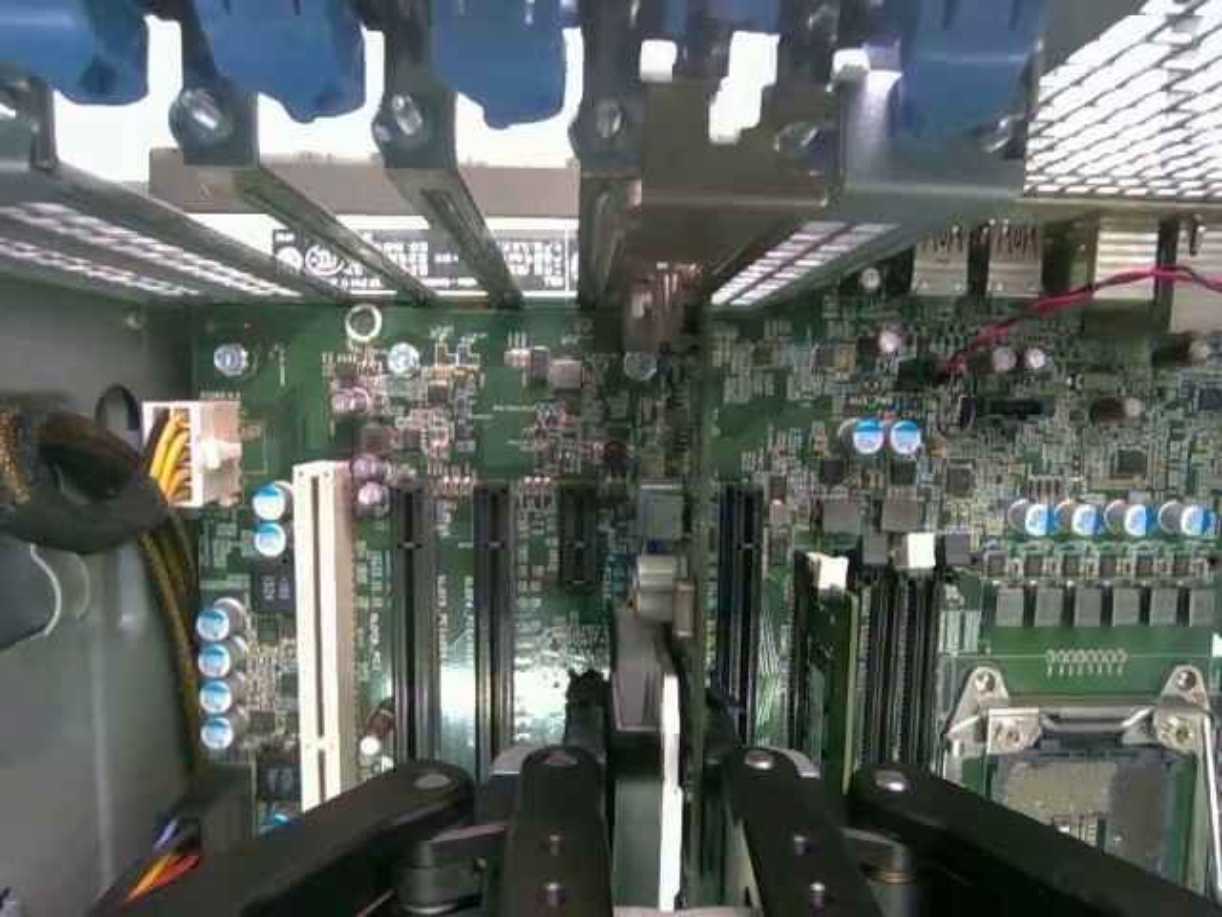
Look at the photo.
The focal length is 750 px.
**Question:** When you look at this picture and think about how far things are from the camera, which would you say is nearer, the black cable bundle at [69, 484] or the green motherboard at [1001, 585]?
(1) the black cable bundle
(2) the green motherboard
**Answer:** (1)

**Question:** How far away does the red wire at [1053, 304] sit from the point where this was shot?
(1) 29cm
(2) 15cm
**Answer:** (2)

